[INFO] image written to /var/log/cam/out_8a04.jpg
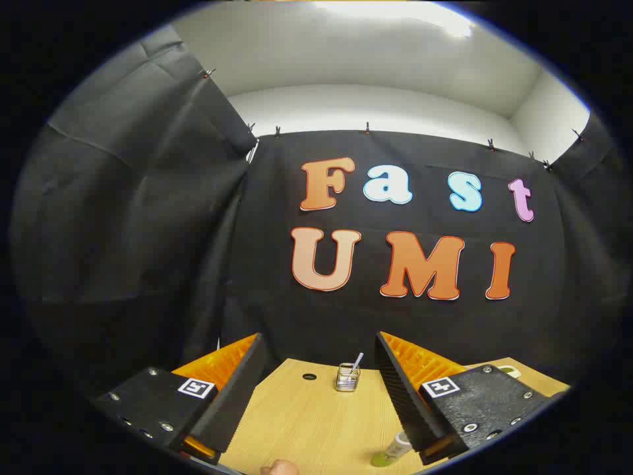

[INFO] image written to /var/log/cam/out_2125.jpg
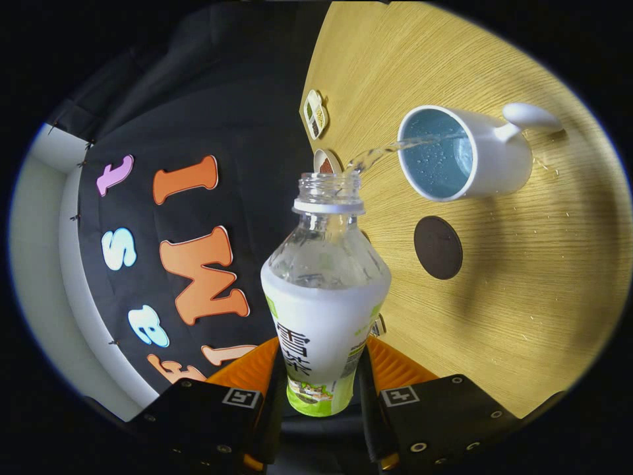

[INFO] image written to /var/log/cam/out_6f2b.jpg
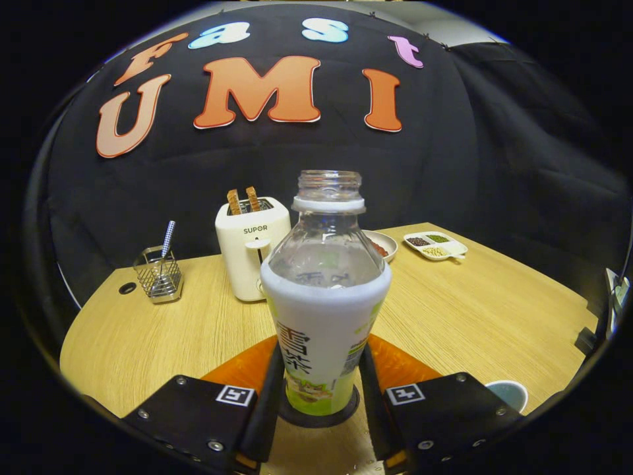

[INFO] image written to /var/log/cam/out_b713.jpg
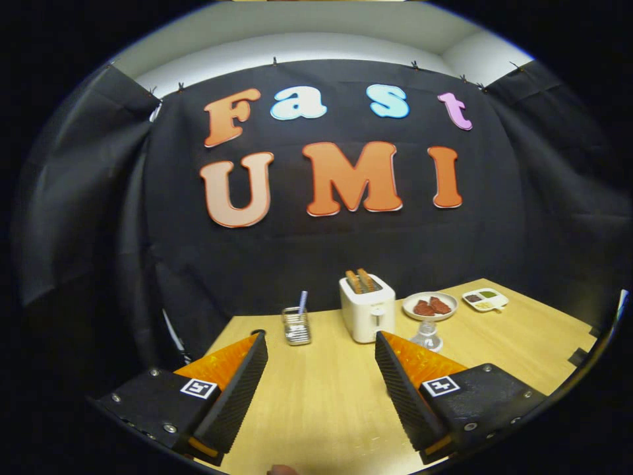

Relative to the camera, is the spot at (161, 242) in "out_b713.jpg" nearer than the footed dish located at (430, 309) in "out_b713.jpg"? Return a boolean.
False
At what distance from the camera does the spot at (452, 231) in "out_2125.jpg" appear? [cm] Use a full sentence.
The camera's distance to the spot at (452, 231) in "out_2125.jpg" comes out to 26.8 centimeters.
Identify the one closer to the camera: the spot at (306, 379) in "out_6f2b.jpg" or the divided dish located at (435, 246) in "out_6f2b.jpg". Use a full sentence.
From the camera's viewpoint, the closer of the spot at (306, 379) in "out_6f2b.jpg" and the divided dish located at (435, 246) in "out_6f2b.jpg" is the spot at (306, 379) in "out_6f2b.jpg".
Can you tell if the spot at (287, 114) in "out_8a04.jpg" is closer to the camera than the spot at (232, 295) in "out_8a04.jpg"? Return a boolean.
False
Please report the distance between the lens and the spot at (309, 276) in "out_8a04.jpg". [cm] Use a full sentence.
The camera is separated from the spot at (309, 276) in "out_8a04.jpg" by 88.6 centimeters.
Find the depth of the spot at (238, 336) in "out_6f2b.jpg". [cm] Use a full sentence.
The picture puts the spot at (238, 336) in "out_6f2b.jpg" at a depth of 26.6 centimeters.
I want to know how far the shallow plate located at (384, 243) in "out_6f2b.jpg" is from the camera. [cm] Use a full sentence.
Along the camera's viewing axis, the shallow plate located at (384, 243) in "out_6f2b.jpg" is 56.3 centimeters out.
